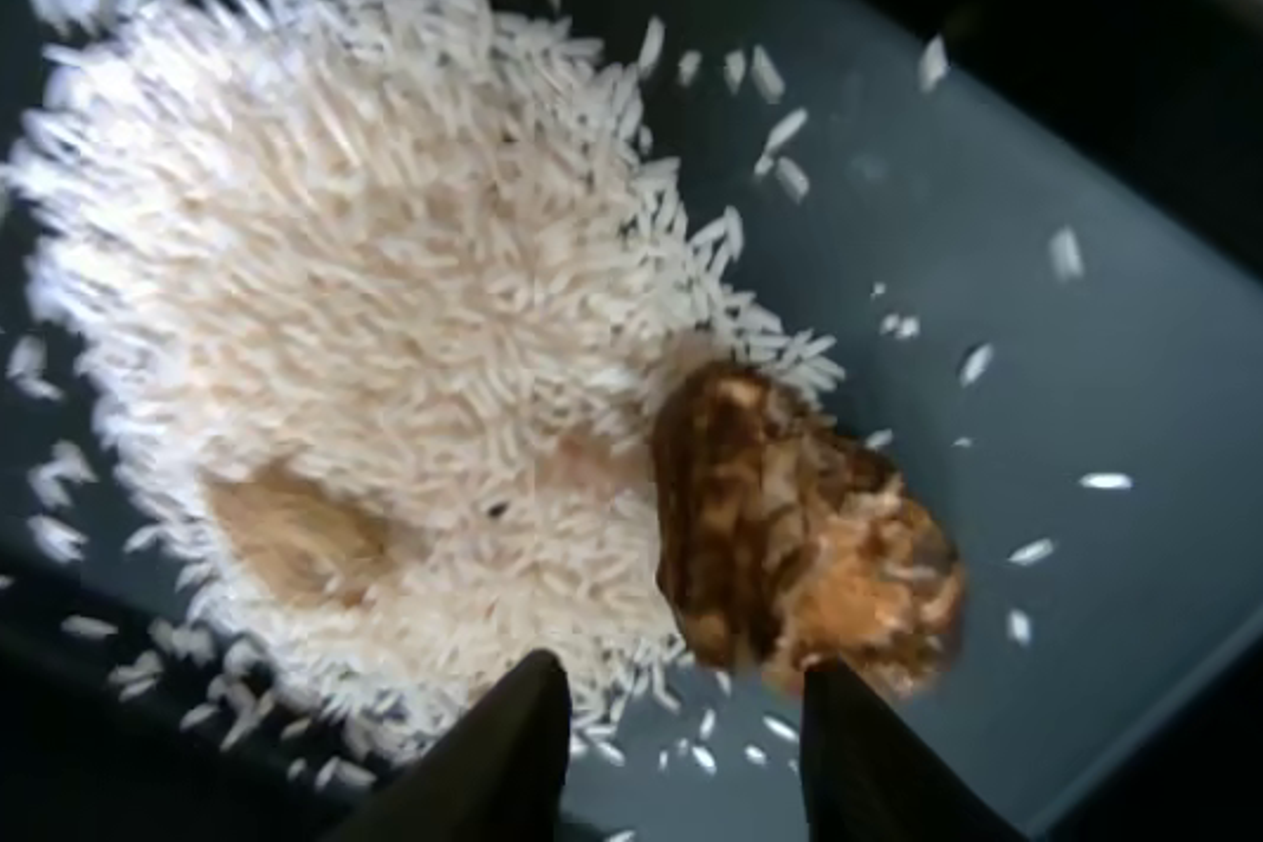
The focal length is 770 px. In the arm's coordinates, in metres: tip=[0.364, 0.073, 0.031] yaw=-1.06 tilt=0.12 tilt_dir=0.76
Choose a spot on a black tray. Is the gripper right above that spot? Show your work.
Black tray: pixel (1209, 396)
Spot straight below the gripper: (689, 557)
Offset right in the picture ≈ 0.077 m
Offset up in the picture ≈ 0.029 m
Picture right, in the arm's axes = (cos(yaw), sin(yaw)) = (cos(-1.06), sin(-1.06)) = (0.489, -0.872)
Picture up, in the arm's axes = (-sin(yaw), cos(yaw)) = (0.872, 0.489)
Move = offset right * picture right + offset up * picture up = 0.077 * (0.489, -0.872) + 0.029 * (0.872, 0.489) = (0.063, -0.053) m
Target = tip + move = (0.364, 0.073) + (0.063, -0.053) = (0.427, 0.020) m
Distance to move = sqrt(0.063^2 + (-0.053)^2) = 0.082 m
Lined up (within 0.02 m)? 0.082 >= 0.02, so no
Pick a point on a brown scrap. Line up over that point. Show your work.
Brown scrap: pixel (793, 535)
Spot straight below the gripper: (689, 557)
Offset right in the picture ≈ 0.014 m
Offset up in the picture ≈ 0.019 m
Picture right, in the arm's axes = (cos(yaw), sin(yaw)) = (cos(-1.06), sin(-1.06)) = (0.489, -0.872)
Picture up, in the arm's axes = (-sin(yaw), cos(yaw)) = (0.872, 0.489)
Move = offset right * picture right + offset up * picture up = 0.014 * (0.489, -0.872) + 0.019 * (0.872, 0.489) = (0.023, -0.003) m
Target = tip + move = (0.364, 0.073) + (0.023, -0.003) = (0.387, 0.070) m
Distance to move = sqrt(0.023^2 + (-0.003)^2) = 0.023 m
Lined up already (within 0.02 m)? 0.023 >= 0.02, so no
